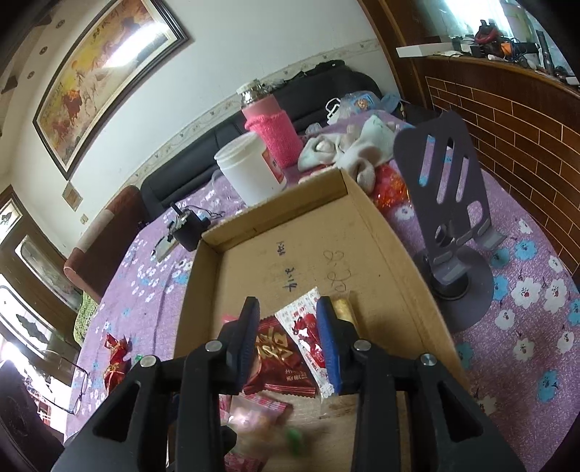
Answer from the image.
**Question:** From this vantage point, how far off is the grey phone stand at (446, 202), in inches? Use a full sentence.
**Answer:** From the lens, the grey phone stand at (446, 202) is about 3.7 inches away.

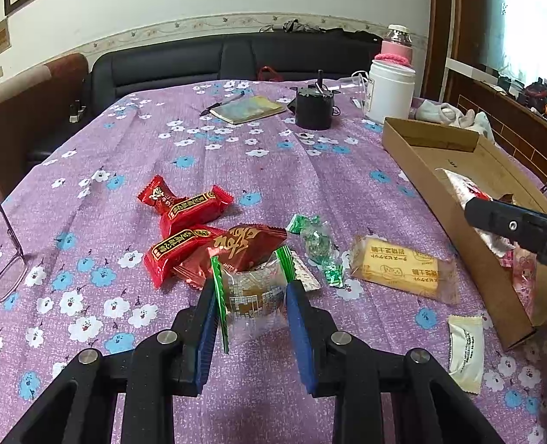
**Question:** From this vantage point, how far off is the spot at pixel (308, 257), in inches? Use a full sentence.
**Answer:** From the lens, the spot at pixel (308, 257) is about 7.7 inches away.

